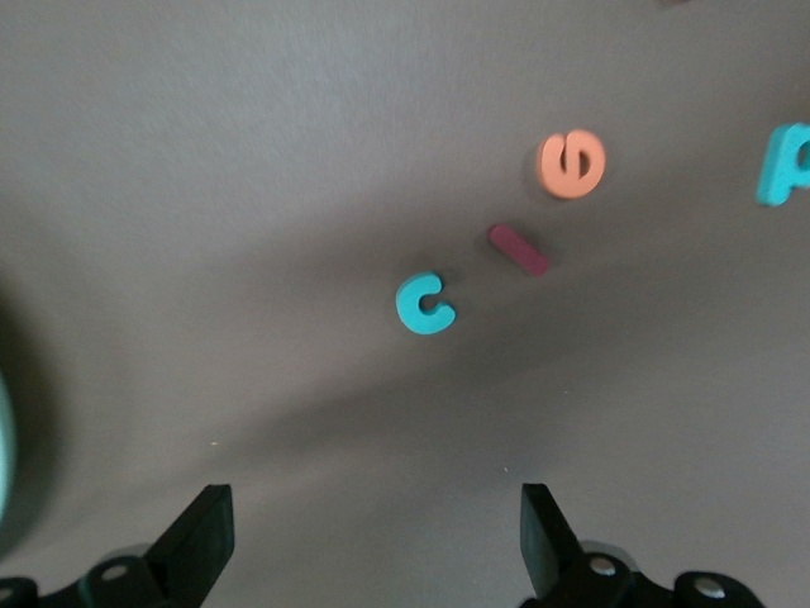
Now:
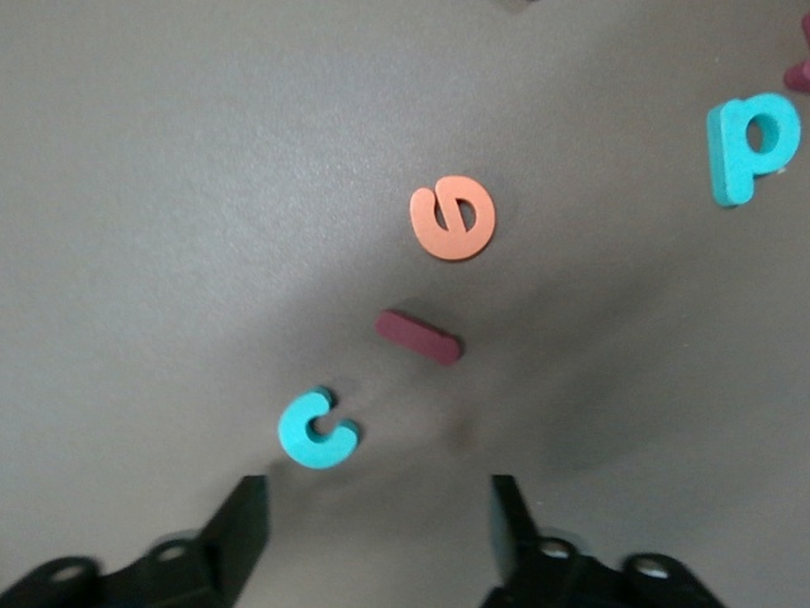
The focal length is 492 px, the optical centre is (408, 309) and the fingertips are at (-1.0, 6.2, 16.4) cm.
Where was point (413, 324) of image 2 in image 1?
[516, 239]
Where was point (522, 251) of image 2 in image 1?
[611, 202]
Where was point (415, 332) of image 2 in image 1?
[516, 245]
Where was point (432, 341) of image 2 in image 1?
[528, 255]
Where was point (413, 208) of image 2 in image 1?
[545, 149]
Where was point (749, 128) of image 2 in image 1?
[801, 149]
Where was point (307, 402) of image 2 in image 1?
[425, 281]
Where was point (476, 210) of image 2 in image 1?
[591, 163]
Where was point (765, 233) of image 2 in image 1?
[782, 230]
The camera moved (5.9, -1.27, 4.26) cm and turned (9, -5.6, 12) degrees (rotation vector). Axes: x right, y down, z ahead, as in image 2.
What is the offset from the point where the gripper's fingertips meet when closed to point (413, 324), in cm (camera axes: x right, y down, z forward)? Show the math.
Same point in image 1: (516, 239)
Lens distortion: small
Corrected for the turn = (516, 239) rotated by (-9, 5.6, -12) degrees = (556, 289)
Disparity in x = 556 - 413 = 143 px
Pixels from centre = 556 - 408 = 148 px
Depth = (focal length * move right - pixels from centre * move ahead) / disparity = (492 * 5.9 - 148 * 4.26) / 143 = (2902.8 - 630.48) / 143 = 2272.32 / 143 = 15.9 cm
Right of the camera = (x - centre x) * depth / focal length = (413 - 408) * 15.9 / 492 = 0.2 cm
Down from the camera = (y - centre y) * depth / focal length = (324 - 309) * 15.9 / 492 = 0.5 cm
From the fingertips = (right, down, depth) - fingertips = (0.2, 0.5, 15.9) - (-1.0, 6.2, 16.4) = (1.2, -5.7, -0.5) cm
Would the fingertips close on that exact spot? no
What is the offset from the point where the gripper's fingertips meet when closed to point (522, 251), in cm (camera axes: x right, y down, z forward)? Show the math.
Same point in image 1: (611, 202)
Lens distortion: small
Corrected for the turn = (611, 202) rotated by (-9, 5.6, -12) degrees = (643, 232)
Disparity in x = 643 - 522 = 121 px
Pixels from centre = 643 - 408 = 235 px
Depth = (focal length * move right - pixels from centre * move ahead) / disparity = (492 * 5.9 - 235 * 4.26) / 121 = (2902.8 - 1001.1) / 121 = 1901.7 / 121 = 15.7 cm
Right of the camera = (x - centre x) * depth / focal length = (522 - 408) * 15.7 / 492 = 3.6 cm
Down from the camera = (y - centre y) * depth / focal length = (251 - 309) * 15.7 / 492 = -1.9 cm
From the fingertips = (right, down, depth) - fingertips = (3.6, -1.9, 15.7) - (-1.0, 6.2, 16.4) = (4.6, -8.1, -0.7) cm
Would the fingertips close on that exact spot? no
